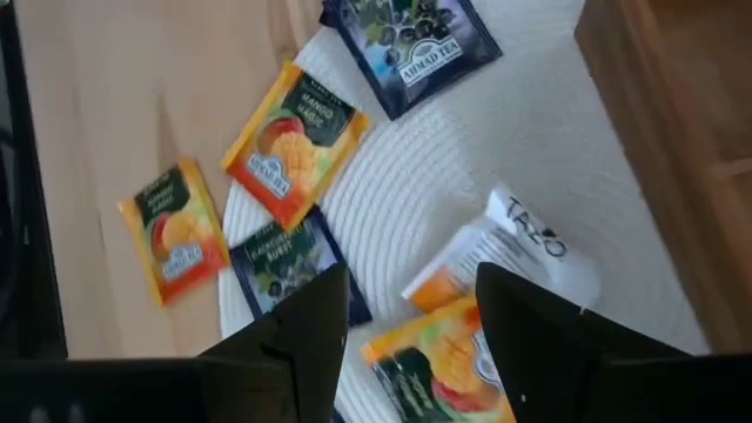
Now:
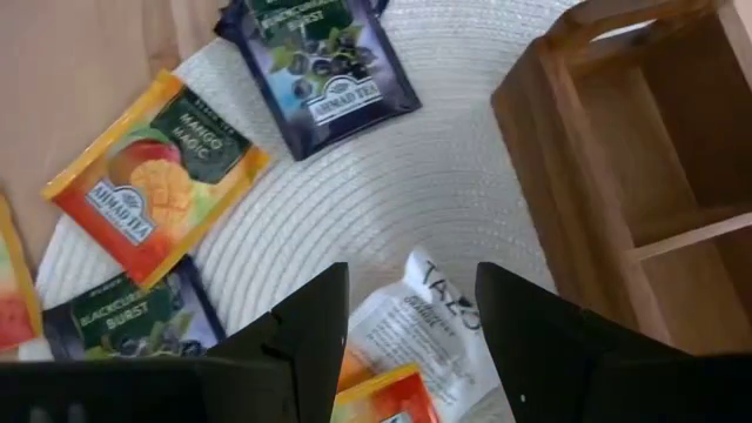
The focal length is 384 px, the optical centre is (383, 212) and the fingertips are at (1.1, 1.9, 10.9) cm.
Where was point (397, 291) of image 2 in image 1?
[483, 225]
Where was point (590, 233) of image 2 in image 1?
[672, 155]
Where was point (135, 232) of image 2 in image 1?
[279, 189]
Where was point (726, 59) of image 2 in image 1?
out of view
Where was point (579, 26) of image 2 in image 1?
out of view
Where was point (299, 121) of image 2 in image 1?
[391, 86]
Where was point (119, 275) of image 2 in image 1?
[271, 222]
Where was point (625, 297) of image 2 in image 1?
[712, 215]
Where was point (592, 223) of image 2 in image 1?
[673, 145]
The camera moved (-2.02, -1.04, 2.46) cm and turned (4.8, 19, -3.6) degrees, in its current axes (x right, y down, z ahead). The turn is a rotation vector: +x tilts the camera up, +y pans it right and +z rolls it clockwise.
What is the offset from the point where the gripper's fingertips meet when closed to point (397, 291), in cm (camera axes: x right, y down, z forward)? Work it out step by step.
Match in image 1: (483, 225)
Lens distortion: small
Corrected for the turn = (483, 225) rotated by (-4.8, -19, 3.6) degrees = (352, 259)
Parallax in x = 352 - 397 = -45 px
Pixels from centre = 352 - 383 = -31 px
Depth = (focal length * move right - pixels from centre * move ahead) / parallax = (384 * (-2.02) - (-31) * 2.46) / (-45) = (-775.68 - (-76.26)) / (-45) = -699.42 / (-45) = 15.5 cm
Right of the camera = (x - centre x) * depth / focal length = (397 - 383) * 15.5 / 384 = 0.6 cm
Down from the camera = (y - centre y) * depth / focal length = (291 - 212) * 15.5 / 384 = 3.2 cm
From the fingertips = (right, down, depth) - fingertips = (0.6, 3.2, 15.5) - (1.1, 1.9, 10.9) = (-0.5, 1.3, 4.6) cm
If I closed now, would that point be between the fingertips? no
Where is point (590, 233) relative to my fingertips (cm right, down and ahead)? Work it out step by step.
Match in image 1: (672, 155)
Lens distortion: small
Corrected for the turn = (672, 155) rotated by (-4.8, -19, 3.6) degrees = (508, 206)
Parallax in x = 508 - 590 = -82 px
Pixels from centre = 508 - 383 = 125 px
Depth = (focal length * move right - pixels from centre * move ahead) / parallax = (384 * (-2.02) - 125 * 2.46) / (-82) = (-775.68 - 307.5) / (-82) = -1083.18 / (-82) = 13.2 cm
Right of the camera = (x - centre x) * depth / focal length = (590 - 383) * 13.2 / 384 = 7.1 cm
Down from the camera = (y - centre y) * depth / focal length = (233 - 212) * 13.2 / 384 = 0.7 cm
From the fingertips = (right, down, depth) - fingertips = (7.1, 0.7, 13.2) - (1.1, 1.9, 10.9) = (6.0, -1.2, 2.3) cm
If I closed now, would that point be between the fingertips? no
